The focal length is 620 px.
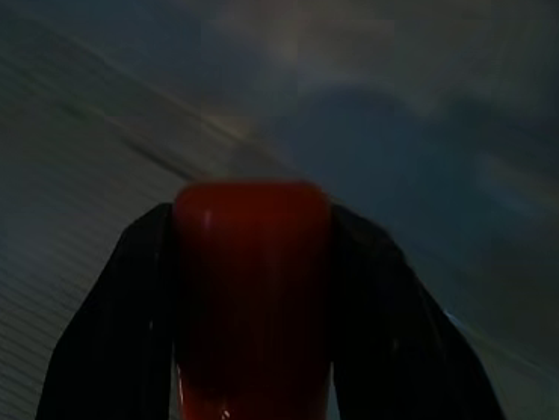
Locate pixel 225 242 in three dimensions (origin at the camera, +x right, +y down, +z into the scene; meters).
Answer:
(-0.008, 0.005, 0.093)

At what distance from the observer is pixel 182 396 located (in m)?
0.10

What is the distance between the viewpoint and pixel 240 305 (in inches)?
3.48

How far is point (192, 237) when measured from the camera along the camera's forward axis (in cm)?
9.4

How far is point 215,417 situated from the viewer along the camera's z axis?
92mm

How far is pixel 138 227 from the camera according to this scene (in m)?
0.09

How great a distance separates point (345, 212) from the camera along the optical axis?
10.3cm

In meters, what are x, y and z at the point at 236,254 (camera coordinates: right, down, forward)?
(-0.007, 0.007, 0.092)

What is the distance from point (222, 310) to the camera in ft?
0.29

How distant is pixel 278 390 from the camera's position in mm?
89

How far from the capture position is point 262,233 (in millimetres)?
92
